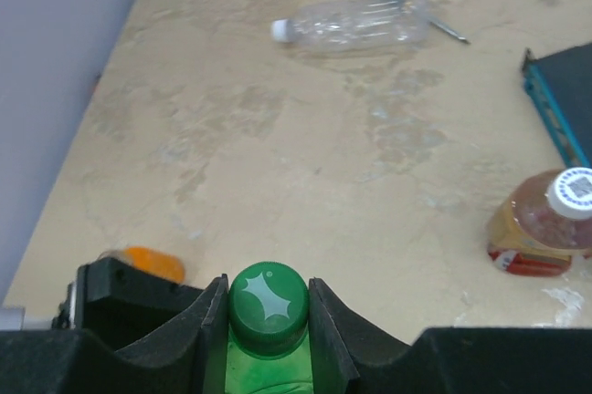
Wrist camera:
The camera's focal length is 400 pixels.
Operator: Which direction should the green bottle @ (x=269, y=380) be pushed, toward the camera or away from the camera, so it ends up the same distance from the lens as the orange bottle @ (x=161, y=264)?
Robot: Away from the camera.
Operator: If the camera swivels sideways, in which direction, left or right, does the orange bottle @ (x=161, y=264) get centred before it is lost?
Robot: Left.
Operator: Suppose the green cap @ (x=269, y=290) and the white cap @ (x=581, y=189) switched positions. On which side of the green cap @ (x=269, y=290) would the white cap @ (x=581, y=189) then be, right or left?
Robot: Left.
Operator: Suppose you list the objects from nearest to farthest relative to the camera. Is the white cap @ (x=581, y=189) listed earlier than the green bottle @ (x=269, y=380)?
Robot: No.
Operator: If someone said the green cap @ (x=269, y=290) is nearer the camera than the white cap @ (x=581, y=189), would they be wrong or right?
Robot: Right.
Operator: From the camera's view, the green bottle @ (x=269, y=380) is not on which side of the orange bottle @ (x=161, y=264): right or left?
Robot: Left.
